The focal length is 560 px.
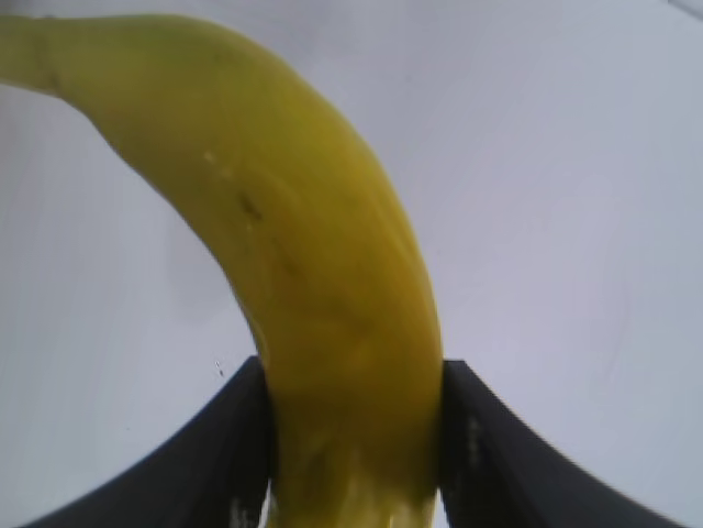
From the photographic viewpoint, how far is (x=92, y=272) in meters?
0.284

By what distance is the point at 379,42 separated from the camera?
290 mm

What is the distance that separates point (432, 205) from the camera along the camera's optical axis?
0.300m

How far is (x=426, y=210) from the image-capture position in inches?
11.79

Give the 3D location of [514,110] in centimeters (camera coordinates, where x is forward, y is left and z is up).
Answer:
(30.0, -8.5, 7.5)

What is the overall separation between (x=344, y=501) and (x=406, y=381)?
2.4 centimetres

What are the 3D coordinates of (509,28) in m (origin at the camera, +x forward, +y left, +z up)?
(0.296, -0.080, 0.117)

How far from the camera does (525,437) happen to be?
8.8 cm

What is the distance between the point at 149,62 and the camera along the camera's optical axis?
95mm

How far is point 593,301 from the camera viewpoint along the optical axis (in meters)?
0.314

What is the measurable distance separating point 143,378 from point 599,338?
0.246 meters

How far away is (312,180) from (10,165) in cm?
24.5

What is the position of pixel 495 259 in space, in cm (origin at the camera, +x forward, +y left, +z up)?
(30.6, -7.6, -0.4)

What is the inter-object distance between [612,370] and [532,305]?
0.060 m

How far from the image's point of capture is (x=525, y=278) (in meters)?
0.308

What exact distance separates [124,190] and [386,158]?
133mm

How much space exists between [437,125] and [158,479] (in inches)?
9.92

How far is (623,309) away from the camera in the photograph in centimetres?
31.6
